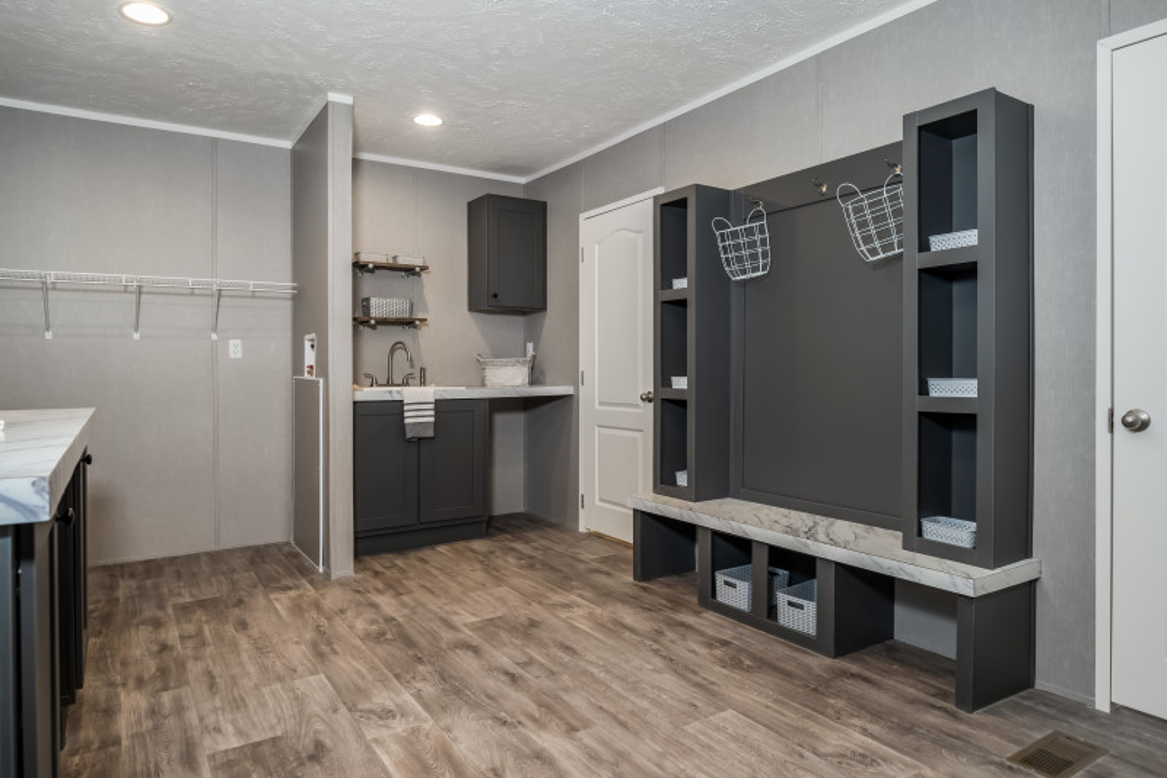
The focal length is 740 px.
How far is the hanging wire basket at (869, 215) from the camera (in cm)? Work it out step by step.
Edge pixels: (895, 166), (895, 256)
Actual size ~ 37.3 cm
Size in the image = 256 - 166 = 90 px
Depth = focal length * actual size / size in the image = 740 * 37.3 / 90 = 306.7 cm
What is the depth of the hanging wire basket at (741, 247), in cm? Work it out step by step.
Edge pixels: (751, 209), (767, 274)
Actual size ~ 32.8 cm
Size in the image = sqrt((767 - 751)**2 + (274 - 209)**2) = 67 px
Depth = focal length * actual size / size in the image = 740 * 32.8 / 67 = 362.3 cm
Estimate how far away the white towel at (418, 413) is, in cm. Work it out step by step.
Edge pixels: (418, 387), (420, 439)
Actual size ~ 31.8 cm
Size in the image = sqrt((420 - 418)**2 + (439 - 387)**2) = 52 px
Depth = focal length * actual size / size in the image = 740 * 31.8 / 52 = 452.5 cm
